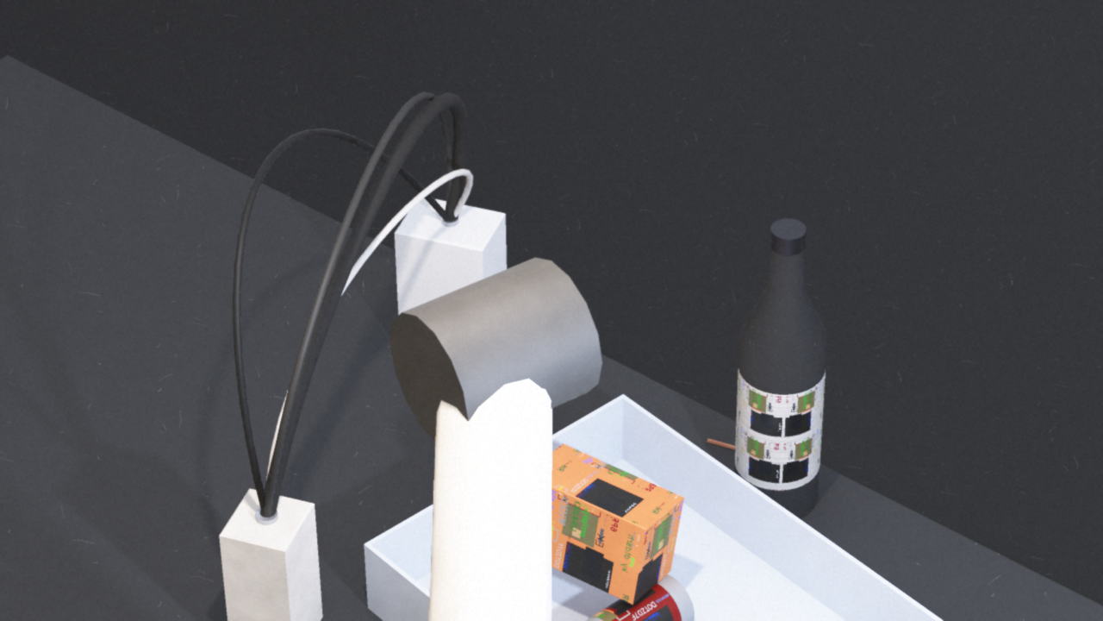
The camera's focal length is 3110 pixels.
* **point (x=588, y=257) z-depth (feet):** 14
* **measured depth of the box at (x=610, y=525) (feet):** 9
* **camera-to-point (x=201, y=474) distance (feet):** 9
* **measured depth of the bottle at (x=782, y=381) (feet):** 9
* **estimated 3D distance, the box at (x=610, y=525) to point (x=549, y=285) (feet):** 2
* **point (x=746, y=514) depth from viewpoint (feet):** 9
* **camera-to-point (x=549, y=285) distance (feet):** 6
